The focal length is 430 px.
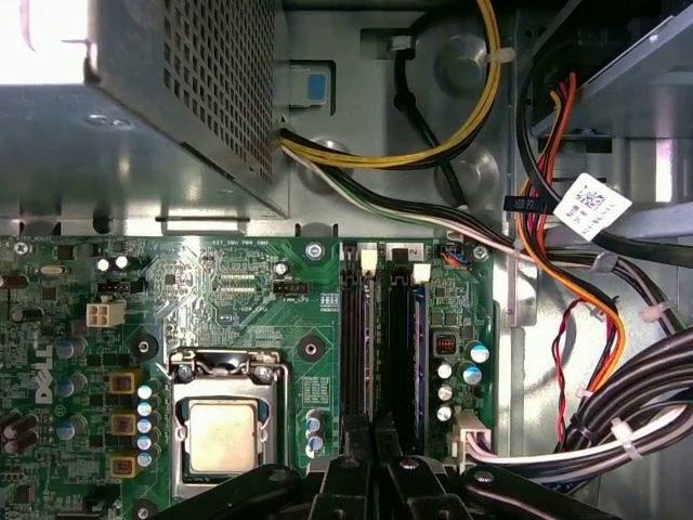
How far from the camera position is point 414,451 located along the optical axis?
17.4 cm

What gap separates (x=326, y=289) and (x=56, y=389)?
0.129m

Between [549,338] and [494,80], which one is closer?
[494,80]

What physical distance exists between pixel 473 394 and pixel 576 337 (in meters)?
0.058

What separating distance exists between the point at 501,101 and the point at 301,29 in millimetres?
99

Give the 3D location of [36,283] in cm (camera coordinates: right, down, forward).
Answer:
(-14.0, 0.9, 19.3)

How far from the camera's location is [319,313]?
189 mm

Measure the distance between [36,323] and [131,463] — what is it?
0.250 ft

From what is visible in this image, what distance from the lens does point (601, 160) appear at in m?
0.193

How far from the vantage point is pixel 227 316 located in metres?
0.190

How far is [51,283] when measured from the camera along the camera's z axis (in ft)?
0.633

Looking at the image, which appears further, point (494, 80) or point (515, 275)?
point (515, 275)

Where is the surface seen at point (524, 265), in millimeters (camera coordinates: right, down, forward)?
(81, 1, 191)

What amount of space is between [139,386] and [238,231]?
0.080m

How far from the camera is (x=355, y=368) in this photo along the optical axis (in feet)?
0.603

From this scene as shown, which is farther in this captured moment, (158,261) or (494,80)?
(158,261)

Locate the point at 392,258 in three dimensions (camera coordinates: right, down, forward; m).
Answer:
(0.020, -0.003, 0.177)

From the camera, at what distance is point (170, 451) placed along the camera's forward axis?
188mm

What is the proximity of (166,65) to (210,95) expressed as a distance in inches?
0.90

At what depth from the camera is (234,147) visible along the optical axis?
110 mm

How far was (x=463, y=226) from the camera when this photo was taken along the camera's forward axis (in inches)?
7.20
